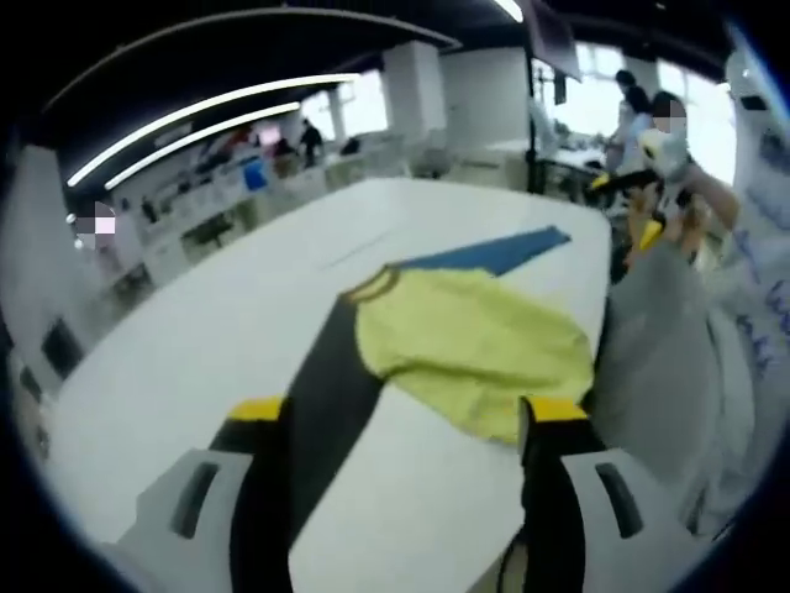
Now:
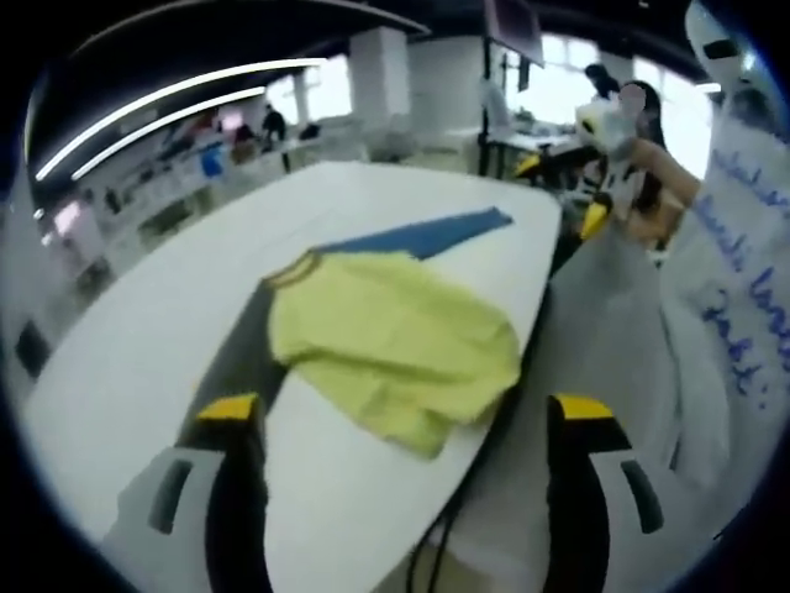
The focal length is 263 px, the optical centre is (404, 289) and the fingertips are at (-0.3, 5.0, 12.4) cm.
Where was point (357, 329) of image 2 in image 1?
[450, 341]
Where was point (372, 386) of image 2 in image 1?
[473, 393]
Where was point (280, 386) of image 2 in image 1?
[378, 396]
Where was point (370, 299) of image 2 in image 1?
[456, 313]
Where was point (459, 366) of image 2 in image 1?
[543, 373]
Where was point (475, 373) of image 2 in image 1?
[558, 379]
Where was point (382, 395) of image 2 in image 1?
[483, 401]
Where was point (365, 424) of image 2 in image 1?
[467, 427]
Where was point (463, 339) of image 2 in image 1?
[544, 349]
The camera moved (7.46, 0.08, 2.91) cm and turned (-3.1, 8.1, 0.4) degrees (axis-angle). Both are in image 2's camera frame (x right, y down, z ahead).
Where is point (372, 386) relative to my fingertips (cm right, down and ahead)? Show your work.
In image 1: (473, 393)
Lens distortion: too large to triangulate
Depth by eye ≈ 27.4 cm
Right of the camera ≈ -3.5 cm
Down from the camera ≈ 10.6 cm
From the fingertips = (right, down, depth) − fingertips = (-3.5, 10.6, 27.4) − (-0.3, 5.0, 12.4) = (-3.2, 5.6, 15.0) cm
Would the fingertips close on that exact spot? no
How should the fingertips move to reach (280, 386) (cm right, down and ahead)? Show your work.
In image 1: (378, 396)
Lens distortion: too large to triangulate
Depth by eye ≈ 28.1 cm
Right of the camera ≈ -15.1 cm
Down from the camera ≈ 11.8 cm
From the fingertips = (right, down, depth) − fingertips = (-15.1, 11.8, 28.1) − (-0.3, 5.0, 12.4) = (-14.8, 6.8, 15.7) cm
Would the fingertips close on that exact spot? no
